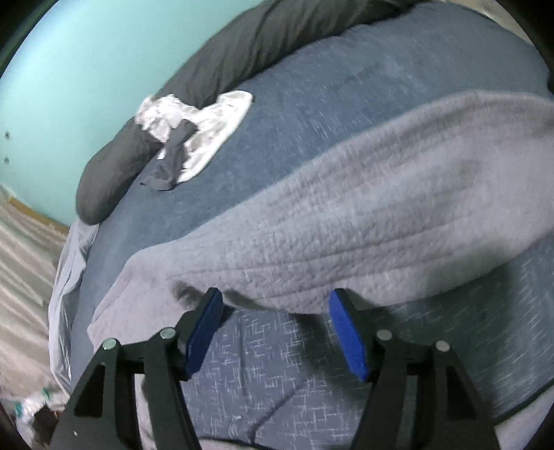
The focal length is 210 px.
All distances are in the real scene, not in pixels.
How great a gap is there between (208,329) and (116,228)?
2.495ft

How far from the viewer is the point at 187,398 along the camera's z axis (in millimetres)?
170

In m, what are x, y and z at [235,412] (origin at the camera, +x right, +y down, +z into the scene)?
(-0.036, 0.155, 0.140)

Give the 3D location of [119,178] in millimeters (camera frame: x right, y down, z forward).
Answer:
(-632, -236, 667)

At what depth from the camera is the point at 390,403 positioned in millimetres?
40

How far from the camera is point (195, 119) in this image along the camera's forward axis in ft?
1.437

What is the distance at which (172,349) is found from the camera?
0.223ft

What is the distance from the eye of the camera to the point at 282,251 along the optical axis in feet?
0.426

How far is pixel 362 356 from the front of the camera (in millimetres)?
65

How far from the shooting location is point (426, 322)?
0.103m

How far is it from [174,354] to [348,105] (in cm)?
30.5

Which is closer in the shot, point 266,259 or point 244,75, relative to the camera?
point 266,259

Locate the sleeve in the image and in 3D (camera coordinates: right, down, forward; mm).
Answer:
[312,249], at (21, 7, 124)

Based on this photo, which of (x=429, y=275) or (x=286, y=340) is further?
(x=286, y=340)

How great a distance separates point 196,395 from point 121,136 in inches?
37.29

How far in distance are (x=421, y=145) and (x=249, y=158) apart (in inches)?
9.14

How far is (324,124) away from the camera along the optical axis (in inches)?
9.36

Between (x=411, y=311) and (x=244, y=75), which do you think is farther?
(x=244, y=75)
